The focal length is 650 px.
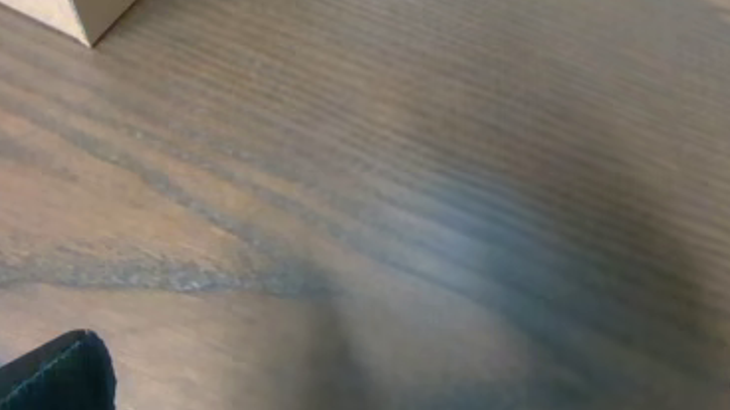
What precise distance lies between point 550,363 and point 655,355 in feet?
0.12

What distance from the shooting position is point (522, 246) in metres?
0.21

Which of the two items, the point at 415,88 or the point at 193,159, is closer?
the point at 193,159

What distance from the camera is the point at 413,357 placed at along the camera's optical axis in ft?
0.63

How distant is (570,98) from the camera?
0.24m

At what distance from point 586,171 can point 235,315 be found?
0.425ft

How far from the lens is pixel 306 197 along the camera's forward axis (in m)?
0.21

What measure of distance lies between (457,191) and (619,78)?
3.51 inches

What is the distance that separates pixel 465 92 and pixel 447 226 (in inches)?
2.20

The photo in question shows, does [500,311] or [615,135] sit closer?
[500,311]

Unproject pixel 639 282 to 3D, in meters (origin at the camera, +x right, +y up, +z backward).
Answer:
(0.092, -0.026, -0.211)

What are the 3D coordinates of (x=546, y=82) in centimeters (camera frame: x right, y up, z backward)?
(7.1, 4.8, -24.3)

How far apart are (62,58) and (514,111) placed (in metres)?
0.16

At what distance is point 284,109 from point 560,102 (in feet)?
0.34

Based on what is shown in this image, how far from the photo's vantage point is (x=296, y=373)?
0.618 ft

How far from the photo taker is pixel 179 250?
0.20 m

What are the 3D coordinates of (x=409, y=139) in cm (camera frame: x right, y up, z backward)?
(1.6, 2.3, -22.5)

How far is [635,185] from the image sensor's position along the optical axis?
227 mm

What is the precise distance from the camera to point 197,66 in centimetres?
22.9

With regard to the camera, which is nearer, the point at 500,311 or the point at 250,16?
the point at 500,311

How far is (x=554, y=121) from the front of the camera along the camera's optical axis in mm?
235
